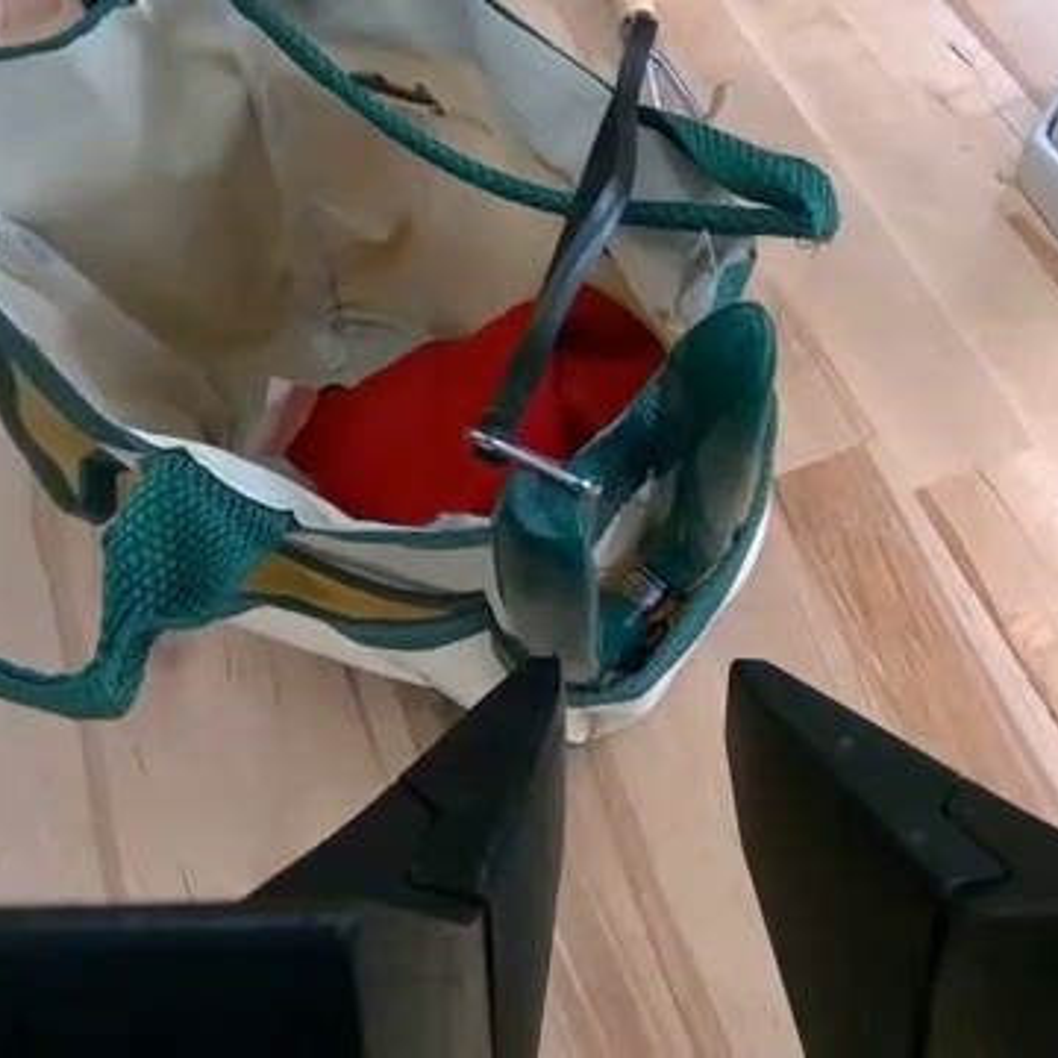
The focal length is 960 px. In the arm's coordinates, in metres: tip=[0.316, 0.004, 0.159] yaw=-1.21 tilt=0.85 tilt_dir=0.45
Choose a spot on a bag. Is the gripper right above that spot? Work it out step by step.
Bag: at (242, 186)
Going straight down, the gripper lands at: (678, 891)
Offset right in the image: about -0.103 m
Offset up in the image: about 0.161 m
Image right, in the arm's axes = (cos(yaw), sin(yaw)) = (cos(-1.21), sin(-1.21)) = (0.353, -0.936)
Image up, in the arm's axes = (-sin(yaw), cos(yaw)) = (0.936, 0.353)
Move = offset right * image right + offset up * image up = -0.103 * (0.353, -0.936) + 0.161 * (0.936, 0.353) = (0.114, 0.153) m
New position = tip + move = (0.316, 0.004) + (0.114, 0.153) = (0.430, 0.157) m
Length of the move = sqrt(0.114^2 + 0.153^2) = 0.191 m
Lined up (within 0.02 m)? 0.191 >= 0.02, so no
